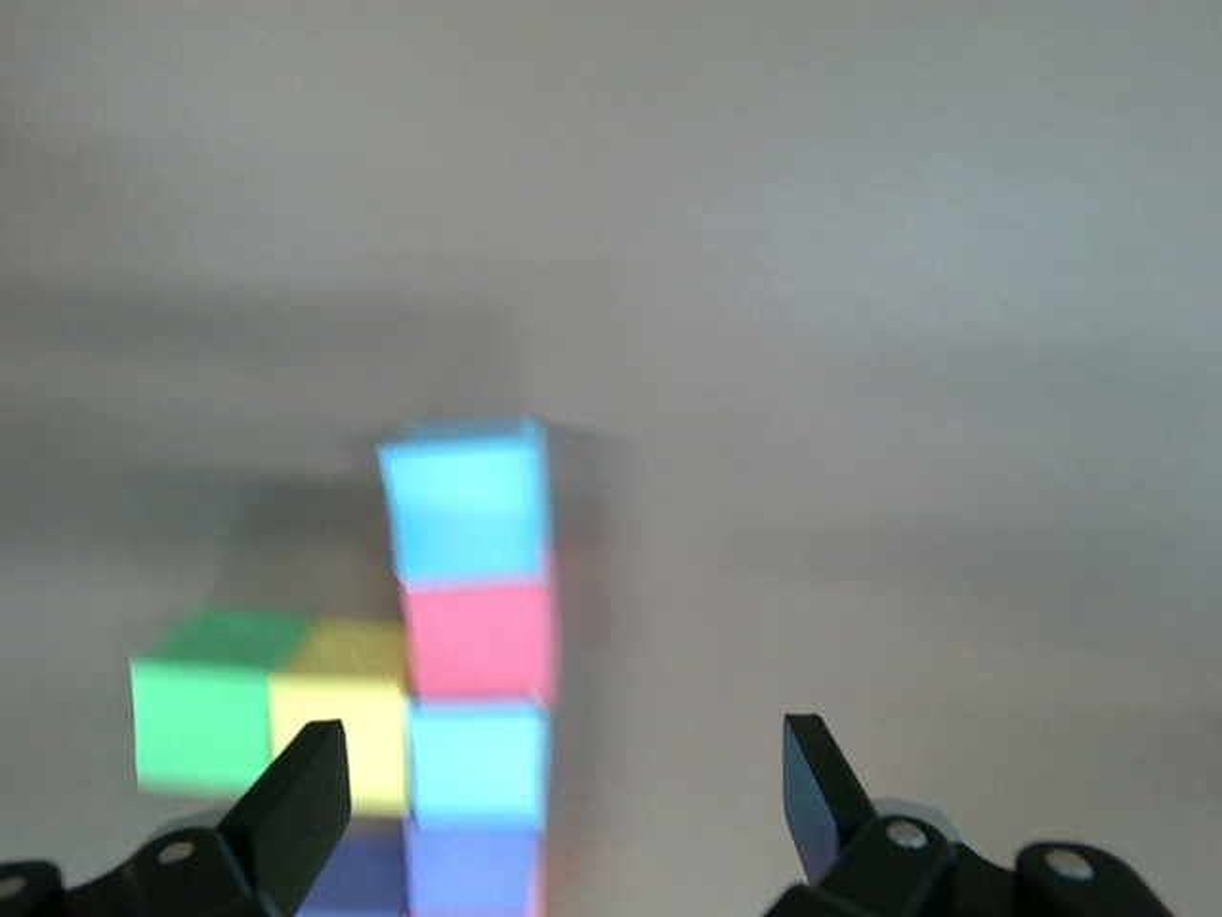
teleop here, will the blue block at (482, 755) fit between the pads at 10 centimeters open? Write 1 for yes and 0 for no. 1
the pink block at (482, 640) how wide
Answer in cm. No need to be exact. 6 centimeters.
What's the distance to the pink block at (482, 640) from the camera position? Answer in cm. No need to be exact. 32 centimeters.
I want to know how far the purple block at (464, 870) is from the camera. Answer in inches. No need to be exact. 14 inches.
